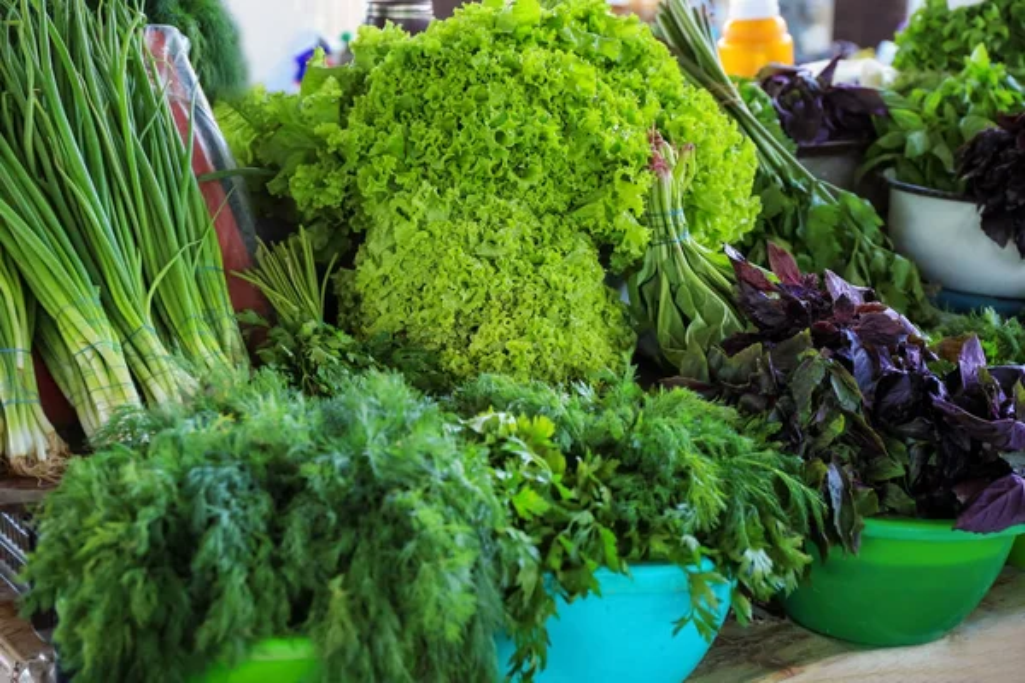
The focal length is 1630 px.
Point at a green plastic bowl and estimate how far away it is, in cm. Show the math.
Pixel: (901, 583)
Edge pixels: (788, 613), (1024, 530)
Span in the image = √((1024 − 788)² + (613 − 530)²) = 250 px
True span ≈ 24.8 cm
Depth = focal length × true span / span in the image = 1630 × 24.8 / 250 = 161.7 cm
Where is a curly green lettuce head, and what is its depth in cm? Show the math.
Pixel: (496, 292)
Edge pixels: (359, 262), (629, 330)
Span in the image = √((629 − 359)² + (330 − 262)²) = 278 px
True span ≈ 30.7 cm
Depth = focal length × true span / span in the image = 1630 × 30.7 / 278 = 180.0 cm
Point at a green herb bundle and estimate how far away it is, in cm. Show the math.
Pixel: (634, 496)
Edge pixels: (456, 410), (819, 523)
Span in the image = √((819 − 456)² + (523 − 410)²) = 380 px
True span ≈ 34.4 cm
Depth = focal length × true span / span in the image = 1630 × 34.4 / 380 = 147.6 cm
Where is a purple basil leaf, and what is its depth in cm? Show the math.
Pixel: (843, 507)
Edge pixels: (832, 463), (855, 552)
Span in the image = √((855 − 832)² + (552 − 463)²) = 92 px
True span ≈ 8.8 cm
Depth = focal length × true span / span in the image = 1630 × 8.8 / 92 = 155.9 cm
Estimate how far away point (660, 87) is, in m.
1.901
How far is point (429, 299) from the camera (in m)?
1.800
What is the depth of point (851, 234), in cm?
218.1
